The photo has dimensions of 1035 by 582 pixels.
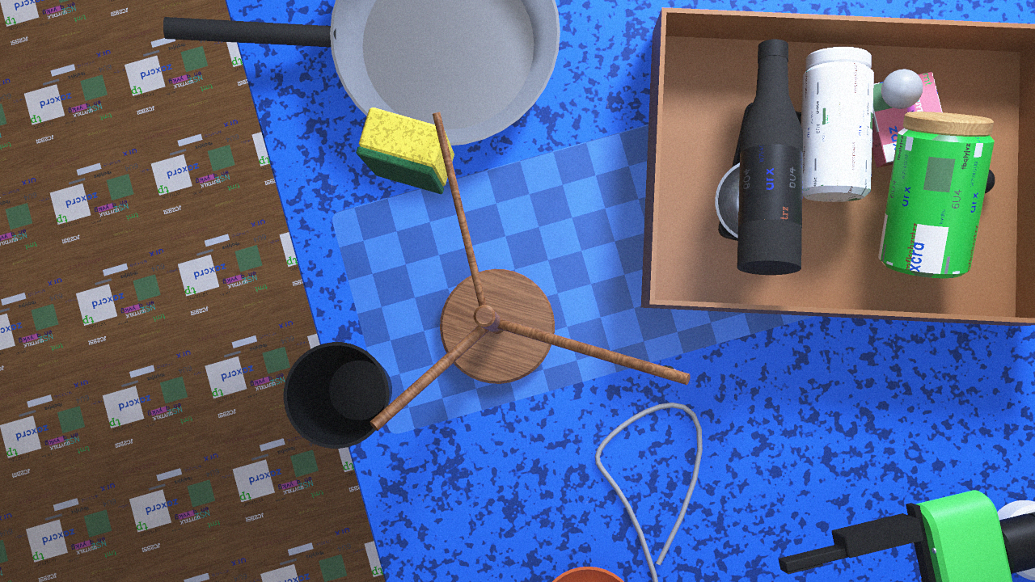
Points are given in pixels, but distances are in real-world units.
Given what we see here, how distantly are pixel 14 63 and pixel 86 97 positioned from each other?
6.43 inches

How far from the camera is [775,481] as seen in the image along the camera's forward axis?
1.009 meters

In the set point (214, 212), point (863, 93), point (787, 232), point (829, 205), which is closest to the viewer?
point (787, 232)

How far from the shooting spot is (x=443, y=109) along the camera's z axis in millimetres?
1034

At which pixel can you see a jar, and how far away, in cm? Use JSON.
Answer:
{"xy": [936, 194], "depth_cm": 91.7}

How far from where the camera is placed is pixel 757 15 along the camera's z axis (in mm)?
964

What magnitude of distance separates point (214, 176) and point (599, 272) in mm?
1159

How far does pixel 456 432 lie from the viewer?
1.017 meters

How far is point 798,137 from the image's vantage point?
92.7 cm

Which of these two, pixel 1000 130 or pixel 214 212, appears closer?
pixel 1000 130

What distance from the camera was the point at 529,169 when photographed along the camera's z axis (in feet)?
3.389

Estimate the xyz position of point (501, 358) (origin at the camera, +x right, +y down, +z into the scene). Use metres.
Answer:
(-0.017, 0.071, 1.007)

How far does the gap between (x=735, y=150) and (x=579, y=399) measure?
1.033 ft

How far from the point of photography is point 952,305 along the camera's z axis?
1015 millimetres

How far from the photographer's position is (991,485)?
1.006m

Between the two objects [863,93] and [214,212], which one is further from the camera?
[214,212]

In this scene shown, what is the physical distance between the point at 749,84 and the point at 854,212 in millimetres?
177

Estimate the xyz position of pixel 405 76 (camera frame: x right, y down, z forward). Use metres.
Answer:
(-0.121, -0.232, 1.037)

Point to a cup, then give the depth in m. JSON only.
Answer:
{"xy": [335, 394], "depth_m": 0.914}
